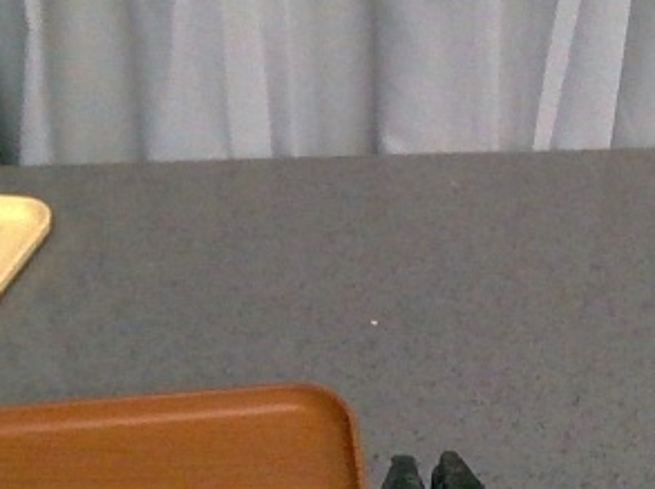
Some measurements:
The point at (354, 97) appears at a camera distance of 68.7 cm.
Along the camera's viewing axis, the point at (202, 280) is 56.4 cm out.
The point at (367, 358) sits 48.7 cm from the camera.
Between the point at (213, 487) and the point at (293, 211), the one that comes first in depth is the point at (213, 487).
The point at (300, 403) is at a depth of 45.1 cm.
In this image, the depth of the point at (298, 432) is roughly 43.7 cm.
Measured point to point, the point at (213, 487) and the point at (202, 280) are 18.2 cm apart.
